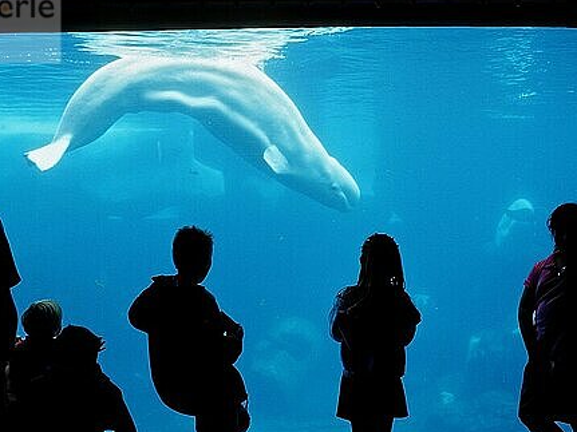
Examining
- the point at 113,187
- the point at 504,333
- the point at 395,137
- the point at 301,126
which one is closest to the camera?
the point at 301,126

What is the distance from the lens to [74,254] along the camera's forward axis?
6701cm

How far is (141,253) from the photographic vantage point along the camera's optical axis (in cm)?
6724

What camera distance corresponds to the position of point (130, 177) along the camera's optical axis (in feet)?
180

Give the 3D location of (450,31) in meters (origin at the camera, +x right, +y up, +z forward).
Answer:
(7.18, 8.20, 33.12)

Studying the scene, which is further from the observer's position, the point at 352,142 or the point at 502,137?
the point at 502,137

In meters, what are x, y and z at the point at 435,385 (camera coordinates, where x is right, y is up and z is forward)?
(8.12, -9.39, 40.81)

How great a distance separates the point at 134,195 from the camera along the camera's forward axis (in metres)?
57.8

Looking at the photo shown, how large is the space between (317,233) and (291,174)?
54478mm

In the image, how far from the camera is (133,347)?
4681cm

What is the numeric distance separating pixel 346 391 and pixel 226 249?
194 ft

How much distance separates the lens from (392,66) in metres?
23.8

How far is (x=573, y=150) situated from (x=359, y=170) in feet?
57.2

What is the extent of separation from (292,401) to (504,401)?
1417 centimetres

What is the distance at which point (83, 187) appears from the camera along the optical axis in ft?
191

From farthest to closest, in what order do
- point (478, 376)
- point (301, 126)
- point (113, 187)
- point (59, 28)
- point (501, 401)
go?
point (113, 187) → point (478, 376) → point (501, 401) → point (301, 126) → point (59, 28)

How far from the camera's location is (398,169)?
57.7 metres

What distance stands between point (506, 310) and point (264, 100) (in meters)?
54.8

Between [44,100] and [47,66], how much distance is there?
21.7 ft

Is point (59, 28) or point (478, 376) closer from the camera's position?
point (59, 28)

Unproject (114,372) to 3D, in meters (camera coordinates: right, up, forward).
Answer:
(-11.39, -10.25, 47.63)

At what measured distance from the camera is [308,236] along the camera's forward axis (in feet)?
218

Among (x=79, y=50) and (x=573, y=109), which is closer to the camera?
(x=79, y=50)
